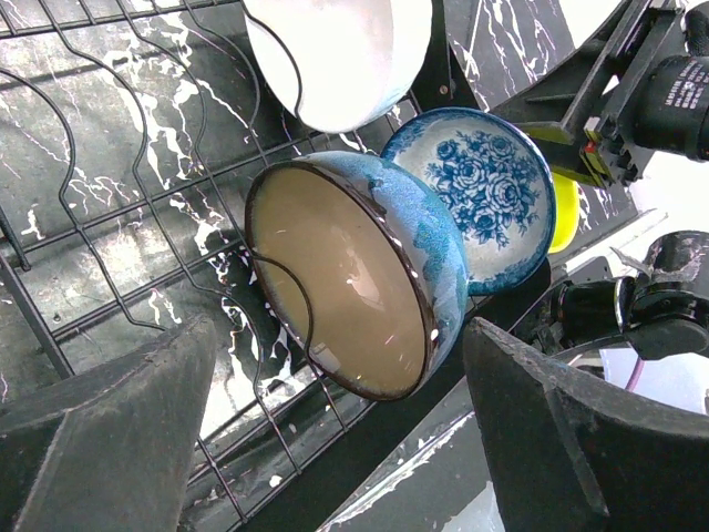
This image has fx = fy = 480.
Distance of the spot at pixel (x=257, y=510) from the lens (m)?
about 0.26 metres
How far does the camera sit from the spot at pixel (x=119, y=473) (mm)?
about 85 millimetres
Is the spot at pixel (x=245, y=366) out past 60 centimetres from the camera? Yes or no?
no
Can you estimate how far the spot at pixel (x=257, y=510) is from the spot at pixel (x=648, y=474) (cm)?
about 24 centimetres
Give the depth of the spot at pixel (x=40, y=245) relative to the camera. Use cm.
about 21 centimetres
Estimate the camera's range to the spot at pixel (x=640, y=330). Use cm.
about 37 centimetres
